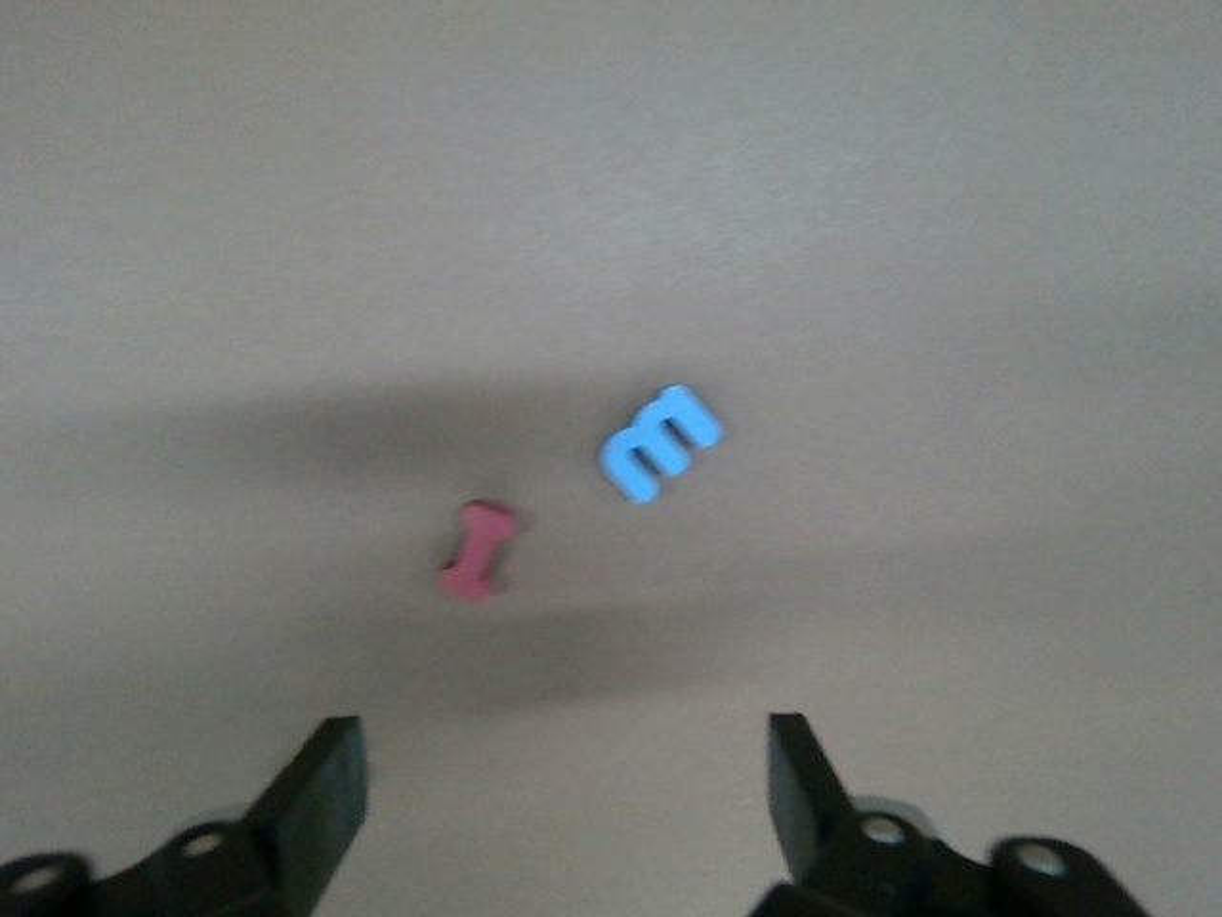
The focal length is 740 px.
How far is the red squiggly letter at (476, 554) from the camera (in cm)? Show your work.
Physical size ≈ 3.3 cm
Edges: (462, 596), (494, 504)
Size in the image = √((494 - 462)² + (596 - 504)²) = 97 px
Depth = focal length · physical size / size in the image = 740 · 3.3 / 97 = 25.2 cm
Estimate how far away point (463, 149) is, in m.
0.223
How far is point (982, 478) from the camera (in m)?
0.256
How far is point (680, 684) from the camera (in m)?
0.264
